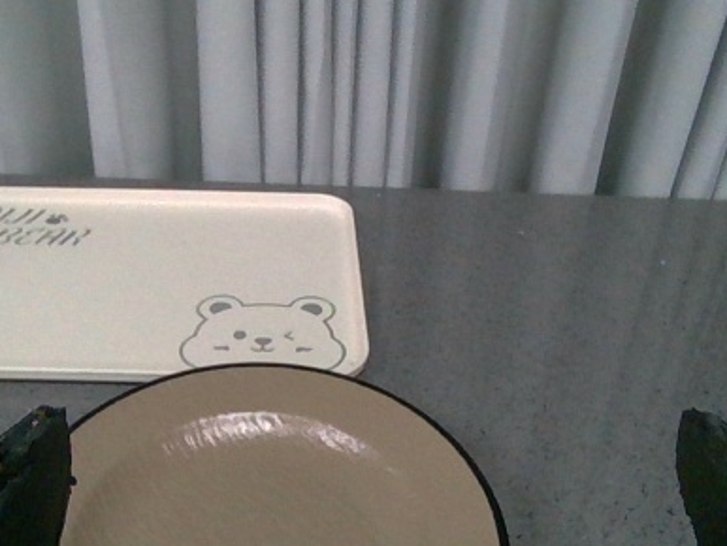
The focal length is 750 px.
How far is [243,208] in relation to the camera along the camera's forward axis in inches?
27.33

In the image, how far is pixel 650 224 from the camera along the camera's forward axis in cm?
72.2

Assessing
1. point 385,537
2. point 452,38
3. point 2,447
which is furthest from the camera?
point 452,38

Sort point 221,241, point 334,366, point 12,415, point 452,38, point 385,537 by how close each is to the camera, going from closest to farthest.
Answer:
1. point 385,537
2. point 12,415
3. point 334,366
4. point 221,241
5. point 452,38

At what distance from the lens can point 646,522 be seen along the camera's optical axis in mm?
402

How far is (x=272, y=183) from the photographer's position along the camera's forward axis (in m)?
0.738

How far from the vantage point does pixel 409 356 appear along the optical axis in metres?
0.514

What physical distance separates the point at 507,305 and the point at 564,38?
27.3cm

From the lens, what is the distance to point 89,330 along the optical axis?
1.673 feet

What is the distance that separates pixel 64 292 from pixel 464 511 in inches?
13.73

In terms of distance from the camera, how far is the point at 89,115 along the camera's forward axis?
706mm

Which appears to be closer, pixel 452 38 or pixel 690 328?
pixel 690 328

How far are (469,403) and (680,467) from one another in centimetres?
37.5

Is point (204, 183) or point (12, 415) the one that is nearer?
point (12, 415)

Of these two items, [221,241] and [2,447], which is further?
[221,241]

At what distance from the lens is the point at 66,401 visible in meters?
0.447

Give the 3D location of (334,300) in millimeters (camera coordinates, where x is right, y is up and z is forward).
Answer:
(-23, -20, 566)

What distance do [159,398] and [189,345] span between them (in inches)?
4.36

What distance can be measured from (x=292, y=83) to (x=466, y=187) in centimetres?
20.3

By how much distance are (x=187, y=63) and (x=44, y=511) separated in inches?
26.04

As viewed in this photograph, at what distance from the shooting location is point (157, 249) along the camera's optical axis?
61.7 centimetres

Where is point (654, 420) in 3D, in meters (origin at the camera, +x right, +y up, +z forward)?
(0.177, -0.090, 0.475)

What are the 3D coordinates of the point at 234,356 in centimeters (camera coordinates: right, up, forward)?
(-8.7, -5.6, 49.7)
